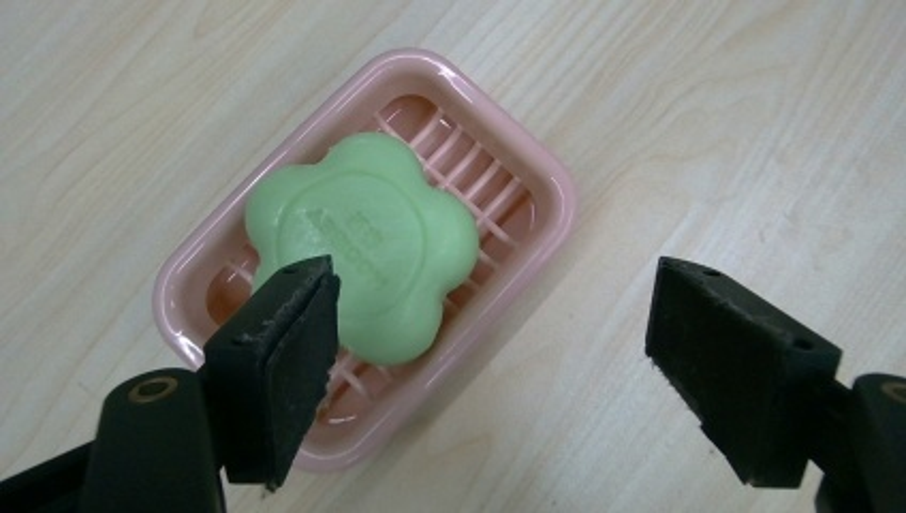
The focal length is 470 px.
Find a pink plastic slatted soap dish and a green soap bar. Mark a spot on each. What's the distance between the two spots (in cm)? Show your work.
Pink plastic slatted soap dish: pixel (411, 99), depth: about 16.0 cm
Green soap bar: pixel (353, 208), depth: about 12.1 cm
Offset in the image plane: about 4.3 cm
Depth offset = 16.0 - 12.1 = 3.9 cm
Total distance = sqrt(offset in the image plane^2 + depth offset^2) = sqrt(4.3^2 + 3.9^2) = 5.8 cm
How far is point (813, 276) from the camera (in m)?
0.175
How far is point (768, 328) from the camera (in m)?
0.068
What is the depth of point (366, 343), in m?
0.120
